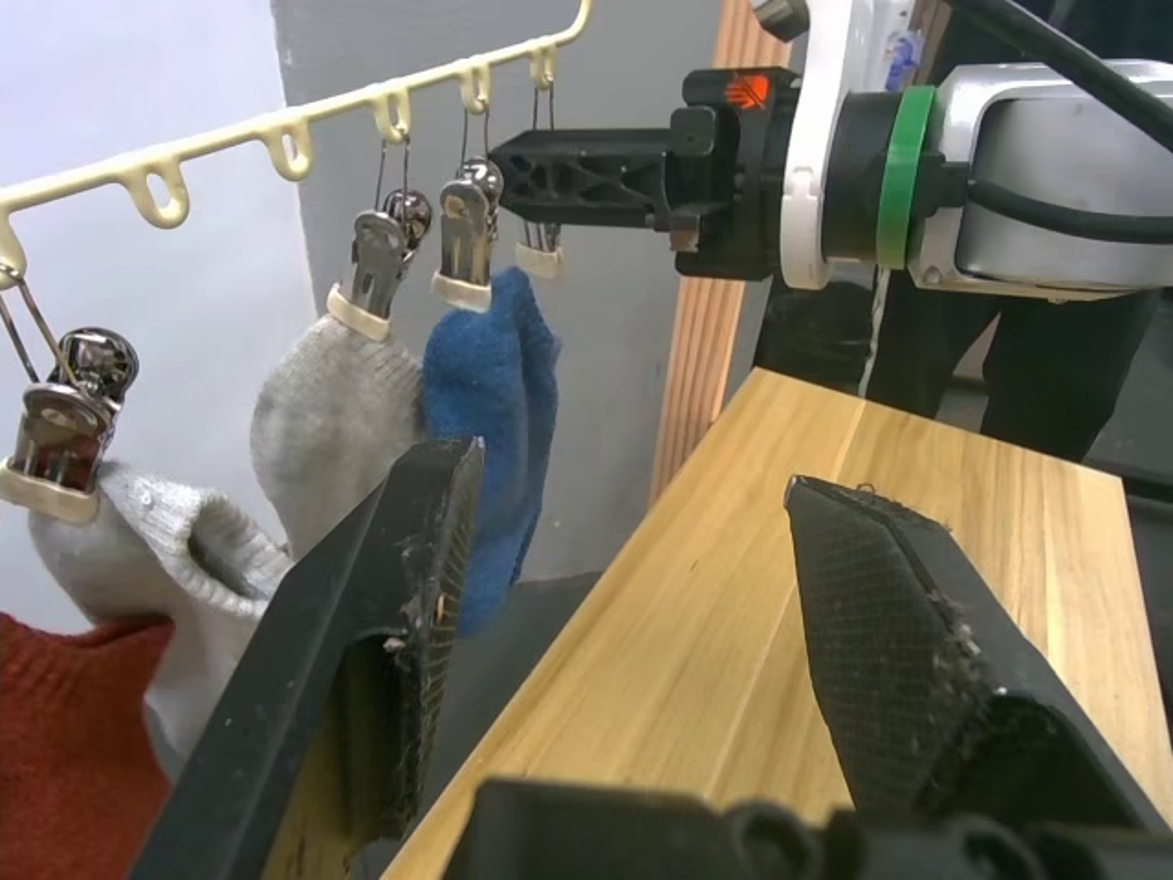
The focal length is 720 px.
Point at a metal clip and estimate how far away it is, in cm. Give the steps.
Location: (470, 200)
Opposite edges: (458, 307), (475, 157)
Apparent size = sqrt((475 - 458)^2 + (307 - 157)^2) = 151 px
Real size: about 4.6 cm
Depth = focal length * real size / apparent size = 720 * 4.6 / 151 = 21.9 cm
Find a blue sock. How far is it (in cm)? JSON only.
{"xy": [473, 362], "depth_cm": 23.4}
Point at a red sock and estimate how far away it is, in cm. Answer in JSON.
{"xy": [83, 783], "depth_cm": 19.6}
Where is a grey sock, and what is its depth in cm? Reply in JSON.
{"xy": [339, 413], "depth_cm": 23.9}
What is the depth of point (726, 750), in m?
0.35
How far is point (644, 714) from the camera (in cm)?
36.8
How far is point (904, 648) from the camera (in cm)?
7.0
